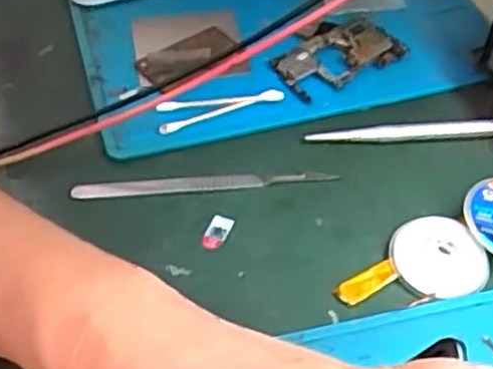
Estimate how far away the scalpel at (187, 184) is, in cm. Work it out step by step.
Endpoints: (69, 192), (338, 176)
Real span ≈ 14.0 cm
Apparent span = √((338 - 69)² + (192 - 176)²) = 269 px
Focal length ≈ 690 px
Depth = focal length × real span / apparent span = 690 × 14.0 / 269 = 35.9 cm
